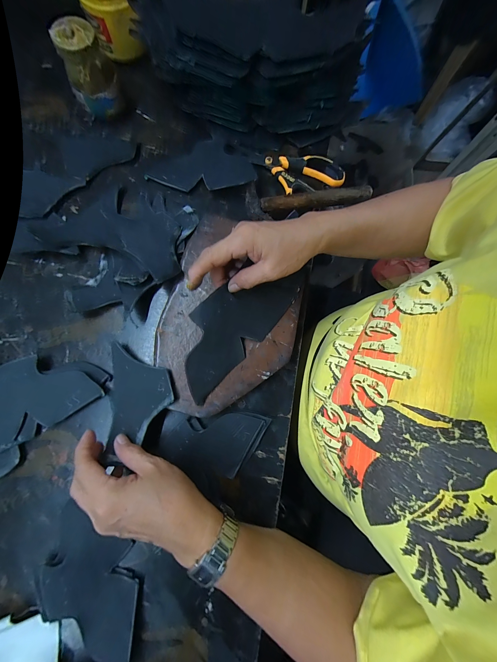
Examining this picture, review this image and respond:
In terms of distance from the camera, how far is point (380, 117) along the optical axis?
1.27m

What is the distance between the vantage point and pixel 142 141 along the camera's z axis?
39.9cm

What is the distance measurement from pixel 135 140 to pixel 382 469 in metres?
0.55

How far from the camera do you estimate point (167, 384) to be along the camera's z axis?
291mm

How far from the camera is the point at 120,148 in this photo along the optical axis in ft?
1.29

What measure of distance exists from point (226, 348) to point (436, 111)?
1.63 metres

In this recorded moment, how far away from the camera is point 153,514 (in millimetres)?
208

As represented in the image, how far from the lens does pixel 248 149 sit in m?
0.40

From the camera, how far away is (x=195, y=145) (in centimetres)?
39.1

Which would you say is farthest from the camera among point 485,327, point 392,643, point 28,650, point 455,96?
point 455,96

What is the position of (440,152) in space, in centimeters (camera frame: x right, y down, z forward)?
(93.8, -87.0, 118.2)

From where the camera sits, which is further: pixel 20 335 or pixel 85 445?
pixel 20 335

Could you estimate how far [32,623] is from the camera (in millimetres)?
248

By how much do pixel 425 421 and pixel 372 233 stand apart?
7.93 inches

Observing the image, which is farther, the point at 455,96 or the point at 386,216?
the point at 455,96

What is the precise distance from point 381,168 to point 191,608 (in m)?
1.69

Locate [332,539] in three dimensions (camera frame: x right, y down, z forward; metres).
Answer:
(0.130, 0.323, 0.375)

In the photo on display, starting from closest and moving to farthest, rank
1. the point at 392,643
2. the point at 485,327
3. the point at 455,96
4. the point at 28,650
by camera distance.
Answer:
the point at 485,327 < the point at 392,643 < the point at 28,650 < the point at 455,96

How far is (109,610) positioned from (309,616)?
0.21 m

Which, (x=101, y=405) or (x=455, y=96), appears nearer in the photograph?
(x=101, y=405)

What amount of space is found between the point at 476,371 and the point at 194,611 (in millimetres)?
366

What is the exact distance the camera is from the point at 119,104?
1.259ft

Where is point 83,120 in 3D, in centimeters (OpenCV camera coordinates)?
(-27.5, -35.3, 40.5)
